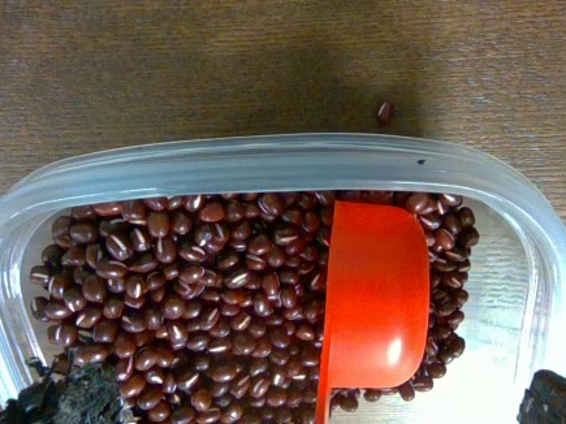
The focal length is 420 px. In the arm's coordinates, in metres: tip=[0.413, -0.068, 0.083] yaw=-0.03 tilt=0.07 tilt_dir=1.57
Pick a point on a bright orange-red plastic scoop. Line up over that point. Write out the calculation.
Bright orange-red plastic scoop: at (377, 260)
Where the gripper would land: (326, 340)
Offset right in the picture ≈ 0.013 m
Offset up in the picture ≈ 0.019 m
Picture right, in the arm's axes = (cos(yaw), sin(yaw)) = (cos(-0.03), sin(-0.03)) = (1.000, -0.030)
Picture up, in the arm's axes = (-sin(yaw), cos(yaw)) = (0.030, 1.000)
Move = offset right · picture right + offset up · picture up = 0.013 · (1.000, -0.030) + 0.019 · (0.030, 1.000) = (0.014, 0.019) m
New position = tip + move = (0.413, -0.068) + (0.014, 0.019) = (0.427, -0.049) m
Length of the move = √(0.014² + 0.019²) = 0.024 m
Lined up already (within 0.02 m)? 0.024 ≥ 0.02, so no
